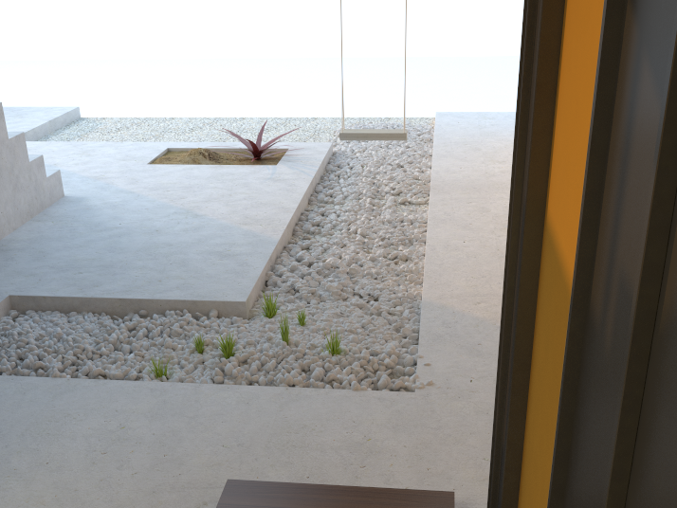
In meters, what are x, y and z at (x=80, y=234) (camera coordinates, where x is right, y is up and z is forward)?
(-1.53, 0.11, 4.98)

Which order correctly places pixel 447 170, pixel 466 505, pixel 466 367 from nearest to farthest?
pixel 466 505 → pixel 466 367 → pixel 447 170

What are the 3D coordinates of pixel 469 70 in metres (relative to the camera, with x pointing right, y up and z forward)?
(2.40, 3.32, 15.81)

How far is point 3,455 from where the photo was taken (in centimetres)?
288

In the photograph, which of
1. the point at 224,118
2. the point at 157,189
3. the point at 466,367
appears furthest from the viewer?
the point at 224,118

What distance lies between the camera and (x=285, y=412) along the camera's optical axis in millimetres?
3119

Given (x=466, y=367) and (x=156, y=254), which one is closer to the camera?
(x=466, y=367)

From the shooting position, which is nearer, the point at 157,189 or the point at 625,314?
the point at 625,314

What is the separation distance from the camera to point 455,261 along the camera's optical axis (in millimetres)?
4604

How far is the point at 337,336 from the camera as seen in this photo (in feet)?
11.7

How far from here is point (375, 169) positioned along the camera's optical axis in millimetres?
6607

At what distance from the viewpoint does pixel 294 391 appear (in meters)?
3.27

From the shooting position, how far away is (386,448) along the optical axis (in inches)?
113

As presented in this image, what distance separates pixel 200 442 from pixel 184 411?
0.23 meters

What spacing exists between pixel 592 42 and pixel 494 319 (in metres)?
2.83

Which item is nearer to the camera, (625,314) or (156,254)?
(625,314)

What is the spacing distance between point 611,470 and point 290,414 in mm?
2316

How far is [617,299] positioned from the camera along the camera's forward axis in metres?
0.98

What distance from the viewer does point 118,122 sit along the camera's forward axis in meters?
8.69

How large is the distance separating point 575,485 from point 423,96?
12.6 m

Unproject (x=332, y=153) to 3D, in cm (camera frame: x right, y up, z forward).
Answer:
(-5, 83, 711)

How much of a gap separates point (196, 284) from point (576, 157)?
3178 millimetres

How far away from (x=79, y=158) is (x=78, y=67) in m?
11.5
